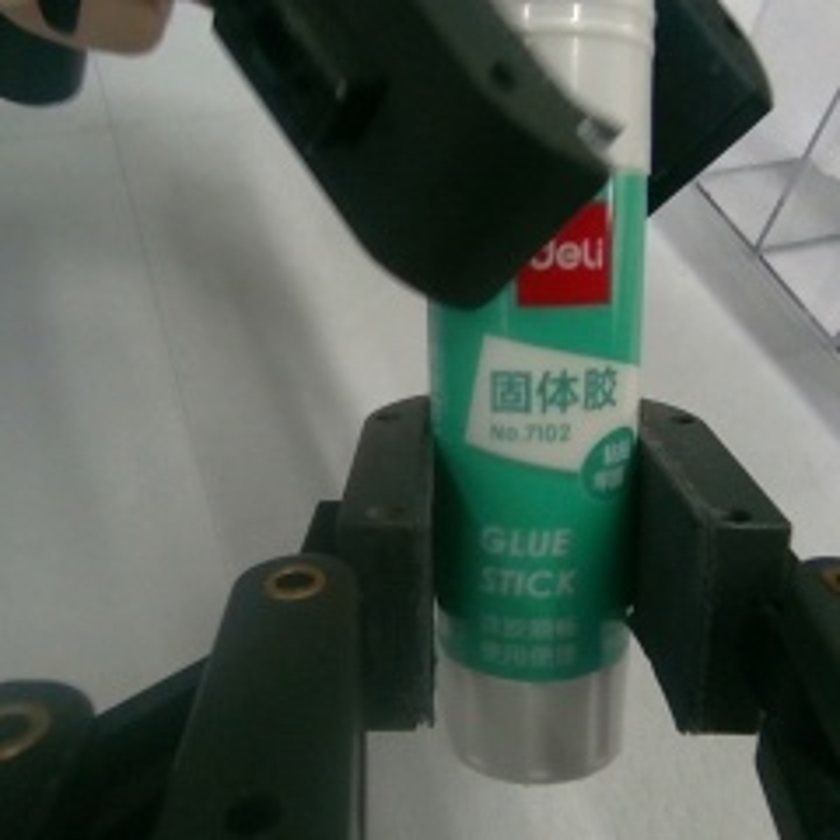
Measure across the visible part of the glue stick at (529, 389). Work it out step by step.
True size ≈ 2.1 cm
Opposite edges: (436, 385), (638, 394)
Size in pixels = √((638 - 436)² + (394 - 385)²) = 202 px
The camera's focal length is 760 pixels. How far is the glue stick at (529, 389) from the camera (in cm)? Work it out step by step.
Distance from the camera = focal length · true size / size in pixels = 760 · 2.1 / 202 = 7.9 cm
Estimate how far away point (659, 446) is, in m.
0.080
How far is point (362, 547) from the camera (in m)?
0.066
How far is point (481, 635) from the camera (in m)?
0.081
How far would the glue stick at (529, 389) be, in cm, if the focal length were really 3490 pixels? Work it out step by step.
Distance from the camera = focal length · true size / size in pixels = 3490 · 2.1 / 202 = 36.3 cm
